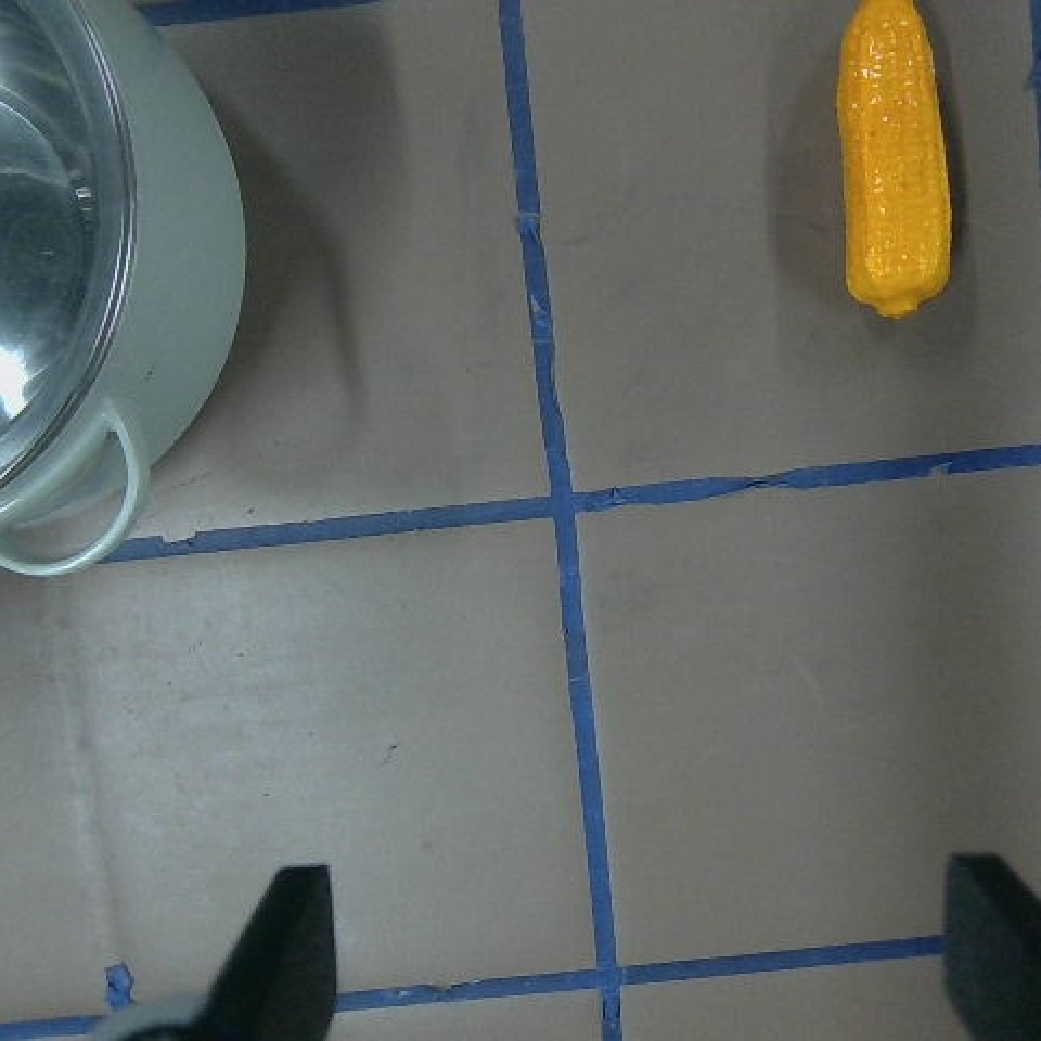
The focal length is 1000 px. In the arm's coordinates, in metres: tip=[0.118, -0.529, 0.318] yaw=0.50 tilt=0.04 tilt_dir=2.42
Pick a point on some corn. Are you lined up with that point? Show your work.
Corn: at (896, 150)
Where the gripper would land: (594, 605)
Offset right in the picture ≈ 0.127 m
Offset up in the picture ≈ 0.194 m
Picture right, in the arm's axes = (cos(yaw), sin(yaw)) = (cos(0.50), sin(0.50)) = (0.878, 0.479)
Picture up, in the arm's axes = (-sin(yaw), cos(yaw)) = (-0.479, 0.878)
Move = offset right · picture right + offset up · picture up = 0.127 · (0.878, 0.479) + 0.194 · (-0.479, 0.878) = (0.019, 0.231) m
Target = tip + move = (0.118, -0.529) + (0.019, 0.231) = (0.137, -0.298) m
Length of the move = √(0.019² + 0.231²) = 0.232 m
Lined up (within 0.02 m)? 0.232 ≥ 0.02, so no
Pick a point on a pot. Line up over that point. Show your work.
Pot: at (185, 239)
Where the gripper would land: (594, 605)
Offset right in the picture ≈ -0.147 m
Offset up in the picture ≈ 0.151 m
Picture right, in the arm's axes = (cos(yaw), sin(yaw)) = (cos(0.50), sin(0.50)) = (0.878, 0.479)
Picture up, in the arm's axes = (-sin(yaw), cos(yaw)) = (-0.479, 0.878)
Move = offset right · picture right + offset up · picture up = -0.147 · (0.878, 0.479) + 0.151 · (-0.479, 0.878) = (-0.201, 0.062) m
Target = tip + move = (0.118, -0.529) + (-0.201, 0.062) = (-0.083, -0.467) m
Length of the move = √((-0.201)² + 0.062²) = 0.210 m
Lined up to begin with (within 0.02 m)? 0.210 ≥ 0.02, so no
